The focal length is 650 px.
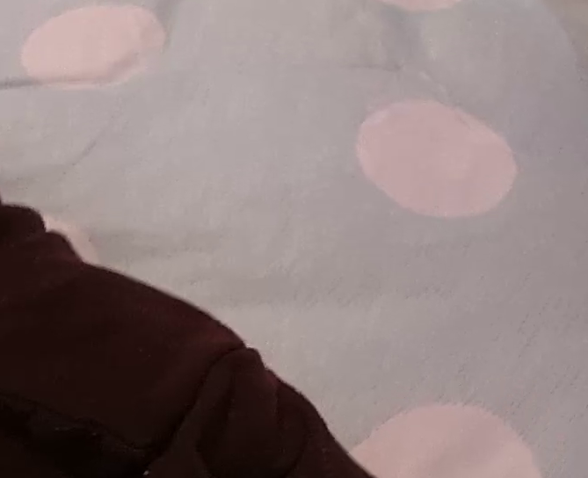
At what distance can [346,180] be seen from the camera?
0.268 meters

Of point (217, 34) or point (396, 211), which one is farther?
point (217, 34)

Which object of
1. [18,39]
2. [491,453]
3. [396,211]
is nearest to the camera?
[491,453]

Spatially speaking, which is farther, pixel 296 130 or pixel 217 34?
pixel 217 34

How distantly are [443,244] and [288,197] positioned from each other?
6.3 centimetres

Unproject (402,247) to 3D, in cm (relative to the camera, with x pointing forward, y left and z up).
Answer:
(25.1, -4.2, -0.3)

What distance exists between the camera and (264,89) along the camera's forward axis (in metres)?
0.298

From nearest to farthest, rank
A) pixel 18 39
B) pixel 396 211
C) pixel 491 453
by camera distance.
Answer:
pixel 491 453
pixel 396 211
pixel 18 39

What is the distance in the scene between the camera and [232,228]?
0.250 meters

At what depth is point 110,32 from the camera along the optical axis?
32.0cm

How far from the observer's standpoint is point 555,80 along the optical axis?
0.326m

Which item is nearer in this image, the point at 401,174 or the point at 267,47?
the point at 401,174

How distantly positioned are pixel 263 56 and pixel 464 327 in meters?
0.162

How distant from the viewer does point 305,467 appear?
13.4 centimetres

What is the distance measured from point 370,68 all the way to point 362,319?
139 millimetres

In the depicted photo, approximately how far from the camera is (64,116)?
0.921 feet

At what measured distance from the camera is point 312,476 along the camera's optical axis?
133mm

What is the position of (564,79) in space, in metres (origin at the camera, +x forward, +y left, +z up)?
(0.327, -0.147, 0.089)

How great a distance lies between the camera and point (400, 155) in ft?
0.917

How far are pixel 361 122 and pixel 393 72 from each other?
43 millimetres

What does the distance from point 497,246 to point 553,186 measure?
50 mm

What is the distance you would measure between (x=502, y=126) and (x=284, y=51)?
4.31 inches

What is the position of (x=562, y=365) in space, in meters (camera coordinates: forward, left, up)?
(0.228, -0.101, -0.043)
